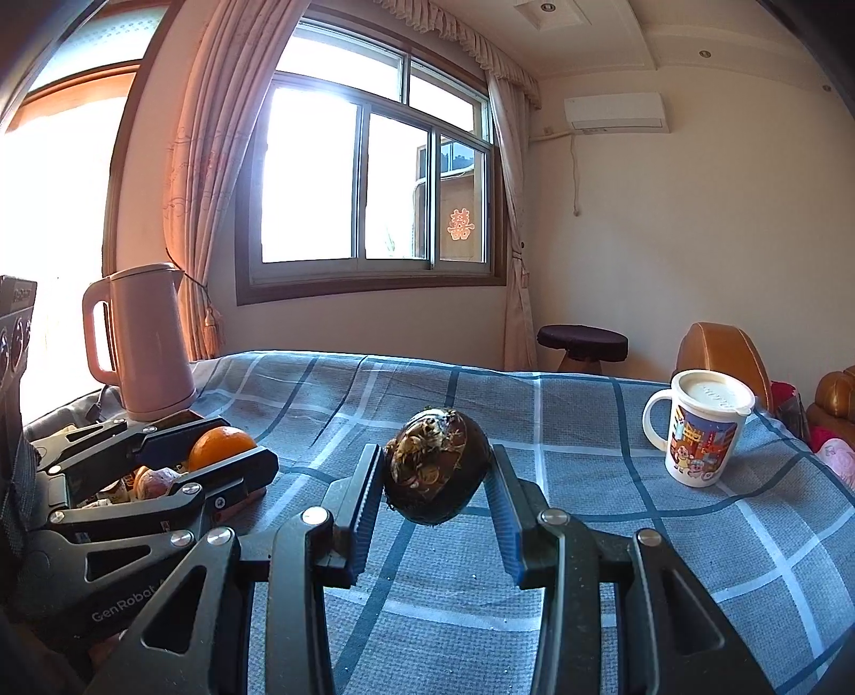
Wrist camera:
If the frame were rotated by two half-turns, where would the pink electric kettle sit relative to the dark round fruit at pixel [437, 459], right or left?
left
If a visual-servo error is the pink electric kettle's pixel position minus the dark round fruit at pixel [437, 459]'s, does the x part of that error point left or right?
left
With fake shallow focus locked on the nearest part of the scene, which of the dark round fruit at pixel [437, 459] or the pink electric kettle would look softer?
the pink electric kettle
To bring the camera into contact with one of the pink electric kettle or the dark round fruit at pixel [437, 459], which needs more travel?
the pink electric kettle
